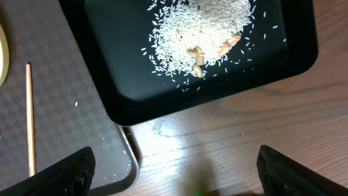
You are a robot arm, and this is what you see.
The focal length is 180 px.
<question>Which lies at the greater depth: the spot at 286,24 or the spot at 175,157?</question>
<answer>spot at 175,157</answer>
<question>Which lies at the greater depth: the spot at 136,87 or the spot at 170,173?</question>
<answer>spot at 170,173</answer>
<question>Less than 7 in from the camera: is that where the black tray located at 136,103 is?</question>
<answer>no</answer>
